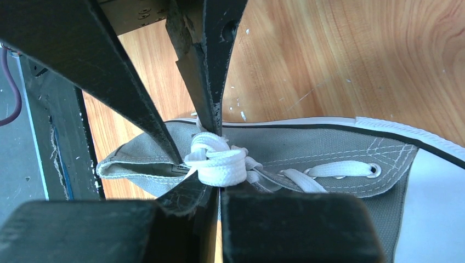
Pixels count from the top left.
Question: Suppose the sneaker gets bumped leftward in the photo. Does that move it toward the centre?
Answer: yes

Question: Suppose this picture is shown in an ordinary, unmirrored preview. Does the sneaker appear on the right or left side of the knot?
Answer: right

